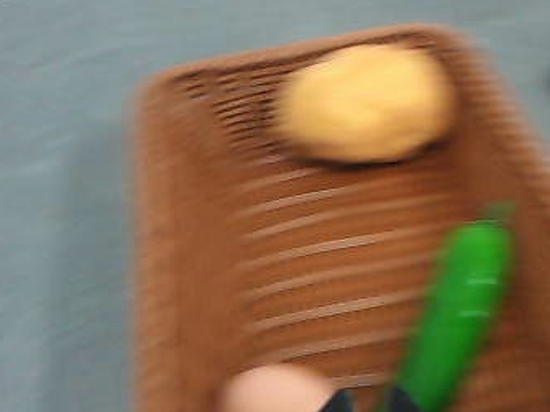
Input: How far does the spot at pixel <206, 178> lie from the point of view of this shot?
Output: Around 17.2 inches.
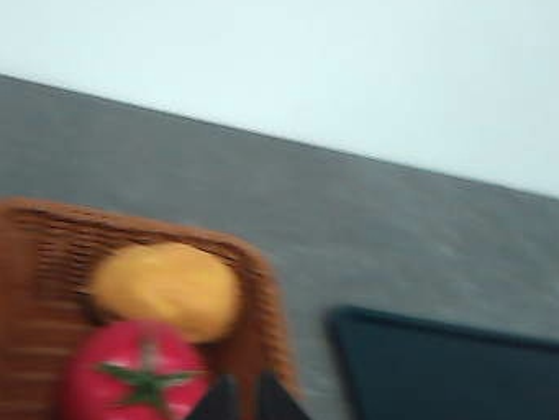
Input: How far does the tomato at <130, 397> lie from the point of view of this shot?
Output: Around 14.3 inches.
